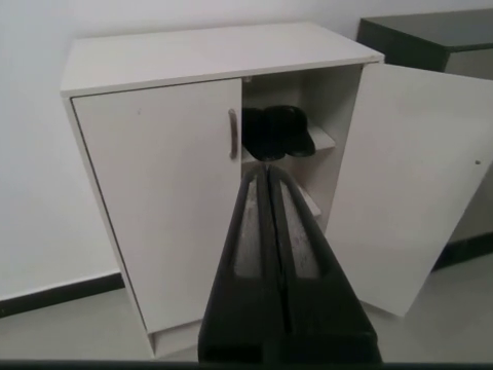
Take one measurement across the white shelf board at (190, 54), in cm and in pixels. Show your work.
Real size ≈ 53.7 cm
Endpoints: (65, 69), (345, 37)
Size in the image = √((345 - 65)² + (69 - 37)²) = 282 px
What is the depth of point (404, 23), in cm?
80.2
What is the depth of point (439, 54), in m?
0.664
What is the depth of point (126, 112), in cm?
51.5
